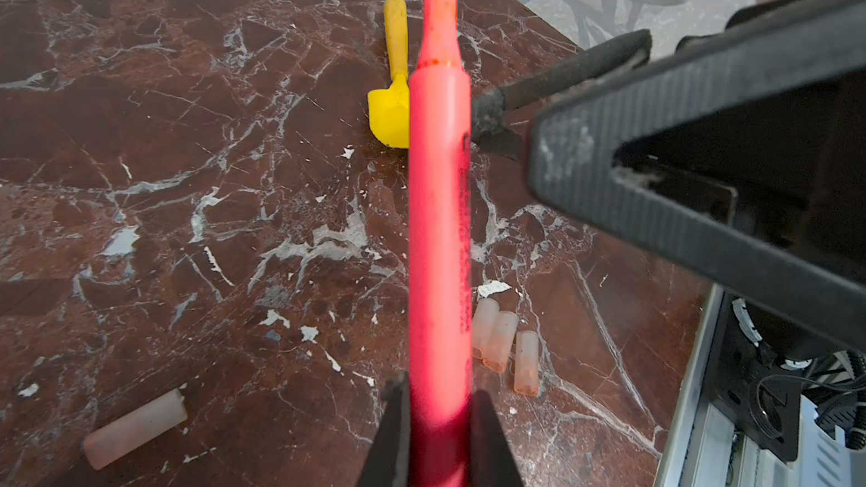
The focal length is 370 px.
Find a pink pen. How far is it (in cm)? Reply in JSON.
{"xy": [439, 154], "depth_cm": 8.0}
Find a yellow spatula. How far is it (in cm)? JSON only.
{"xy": [387, 101], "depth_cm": 35.1}
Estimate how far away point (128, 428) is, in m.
0.17
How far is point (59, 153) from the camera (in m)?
0.24
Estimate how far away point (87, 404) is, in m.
0.18
